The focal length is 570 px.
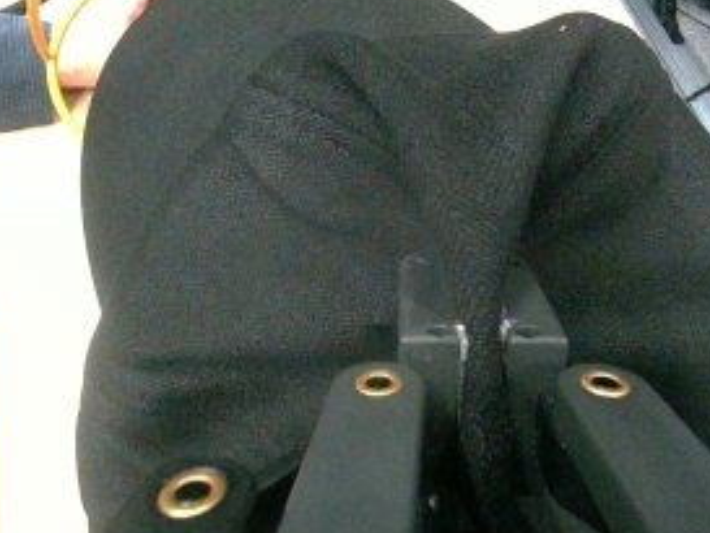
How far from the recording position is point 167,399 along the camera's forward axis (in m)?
0.112

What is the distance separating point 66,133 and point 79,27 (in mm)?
87

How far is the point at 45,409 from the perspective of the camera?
0.393 m

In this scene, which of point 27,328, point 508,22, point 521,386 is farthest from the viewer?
point 508,22

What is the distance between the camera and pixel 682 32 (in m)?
1.405

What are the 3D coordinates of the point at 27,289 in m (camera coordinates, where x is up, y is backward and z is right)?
(-0.017, -0.427, -0.236)

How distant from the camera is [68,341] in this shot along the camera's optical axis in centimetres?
41.2

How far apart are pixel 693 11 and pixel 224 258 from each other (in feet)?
5.728

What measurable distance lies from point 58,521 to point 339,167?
1.148 feet

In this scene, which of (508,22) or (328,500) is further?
(508,22)

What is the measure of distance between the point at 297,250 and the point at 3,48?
0.419 m

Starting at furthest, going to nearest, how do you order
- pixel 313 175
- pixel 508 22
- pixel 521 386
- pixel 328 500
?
pixel 508 22
pixel 313 175
pixel 521 386
pixel 328 500

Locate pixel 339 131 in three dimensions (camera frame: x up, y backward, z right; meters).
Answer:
(0.031, -0.130, -0.003)

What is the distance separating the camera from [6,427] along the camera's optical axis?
15.25 inches

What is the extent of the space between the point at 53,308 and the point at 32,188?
10.5 cm

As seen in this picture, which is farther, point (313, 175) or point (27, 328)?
point (27, 328)

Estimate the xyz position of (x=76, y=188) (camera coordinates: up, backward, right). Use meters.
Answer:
(0.061, -0.462, -0.217)

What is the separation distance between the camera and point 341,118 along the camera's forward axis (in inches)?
5.13

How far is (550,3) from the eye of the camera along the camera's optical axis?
1.850 feet

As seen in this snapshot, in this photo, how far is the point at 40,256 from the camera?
0.438m

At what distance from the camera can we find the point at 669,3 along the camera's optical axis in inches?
53.58

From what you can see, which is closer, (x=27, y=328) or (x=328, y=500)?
(x=328, y=500)

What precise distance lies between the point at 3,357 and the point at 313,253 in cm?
37.0
